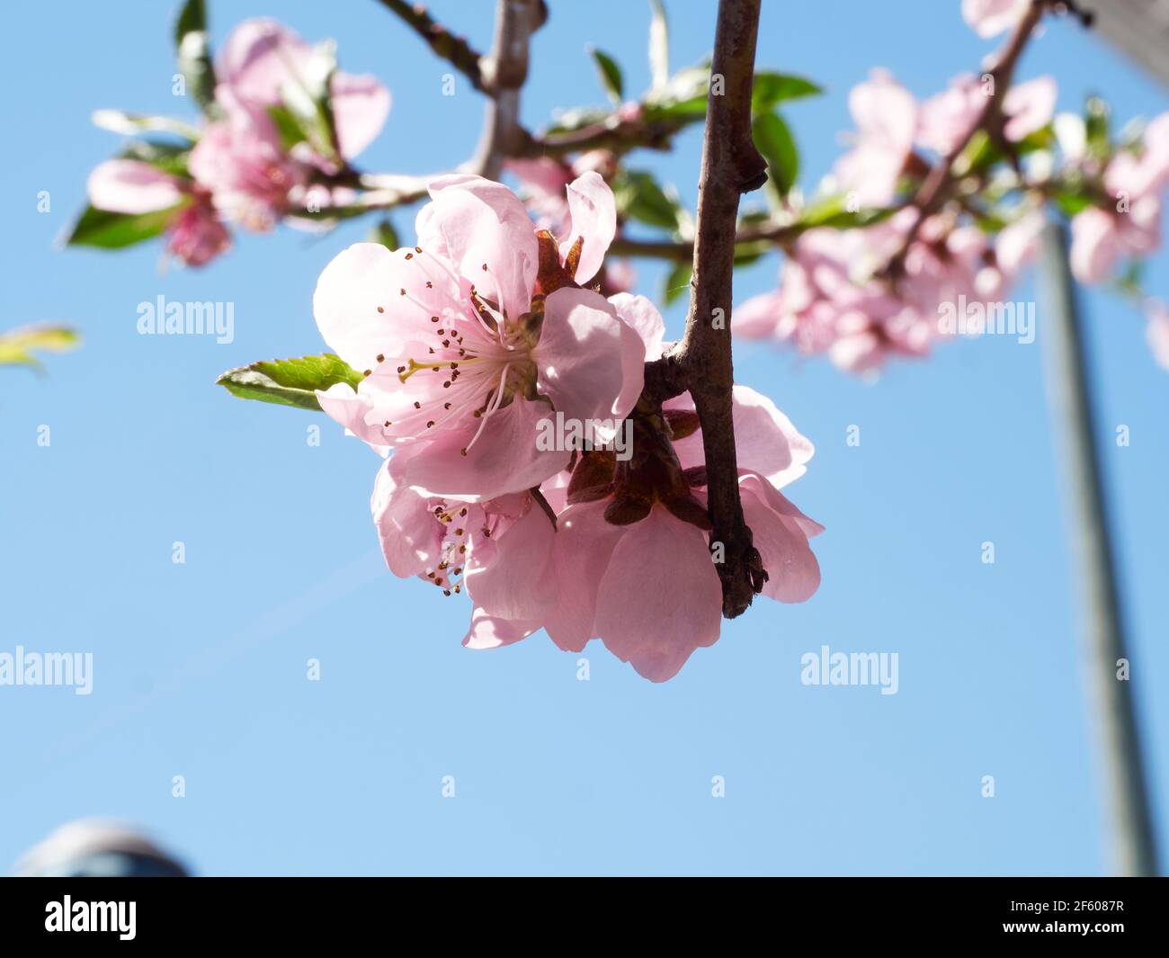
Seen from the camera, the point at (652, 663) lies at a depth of 193 mm.
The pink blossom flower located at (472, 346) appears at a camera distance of 199 mm.
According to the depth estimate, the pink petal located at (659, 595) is 191 mm from the camera.
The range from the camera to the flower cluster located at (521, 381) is 196 mm.
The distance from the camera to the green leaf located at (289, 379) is 194 mm.
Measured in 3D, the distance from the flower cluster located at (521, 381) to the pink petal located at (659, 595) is 29 mm.
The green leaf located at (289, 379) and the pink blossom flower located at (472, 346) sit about 21 mm from each other.
